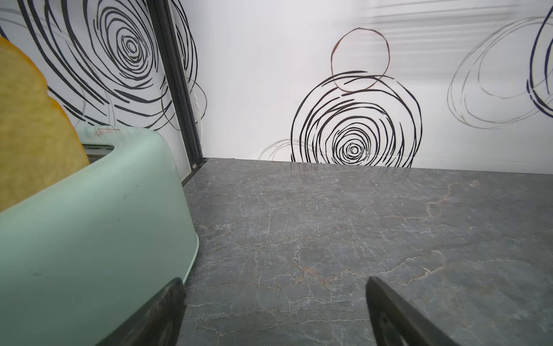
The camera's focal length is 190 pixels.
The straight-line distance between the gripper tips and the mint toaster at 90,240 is 11.7 centimeters.
